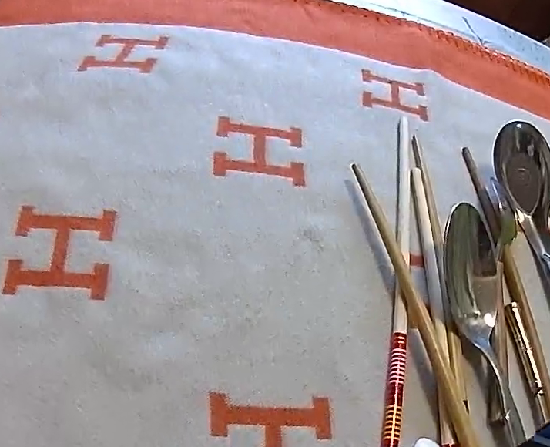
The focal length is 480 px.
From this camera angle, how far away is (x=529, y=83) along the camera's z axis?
1.272ft

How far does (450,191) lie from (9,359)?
23.4 cm

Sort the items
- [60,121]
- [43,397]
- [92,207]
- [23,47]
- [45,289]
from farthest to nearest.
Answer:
[23,47]
[60,121]
[92,207]
[45,289]
[43,397]

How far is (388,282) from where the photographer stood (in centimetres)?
20.9

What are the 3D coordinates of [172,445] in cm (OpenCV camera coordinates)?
(-3.7, 7.4, 14.8)

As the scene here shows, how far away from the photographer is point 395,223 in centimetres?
23.3

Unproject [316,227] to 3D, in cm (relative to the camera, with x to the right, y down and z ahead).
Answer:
(1.9, 0.2, 21.9)

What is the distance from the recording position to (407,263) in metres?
0.213

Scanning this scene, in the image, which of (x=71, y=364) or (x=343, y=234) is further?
(x=343, y=234)

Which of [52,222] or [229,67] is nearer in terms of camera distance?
[52,222]

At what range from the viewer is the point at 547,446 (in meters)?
0.122

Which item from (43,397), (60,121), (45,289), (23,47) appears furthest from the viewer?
(23,47)

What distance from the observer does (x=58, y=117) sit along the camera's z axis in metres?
0.234

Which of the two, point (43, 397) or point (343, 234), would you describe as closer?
point (43, 397)

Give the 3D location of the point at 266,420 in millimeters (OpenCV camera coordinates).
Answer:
(-3, 70, 160)

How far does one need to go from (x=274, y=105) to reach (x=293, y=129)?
2.1 cm

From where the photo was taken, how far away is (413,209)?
0.795 feet

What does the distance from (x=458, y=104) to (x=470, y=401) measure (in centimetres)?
22.1

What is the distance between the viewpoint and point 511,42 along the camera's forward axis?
45.3 cm

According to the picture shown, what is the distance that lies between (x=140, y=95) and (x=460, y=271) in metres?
0.190

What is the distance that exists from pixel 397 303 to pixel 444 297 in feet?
0.076

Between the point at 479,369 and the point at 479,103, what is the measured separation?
0.722 ft

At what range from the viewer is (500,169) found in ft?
0.864
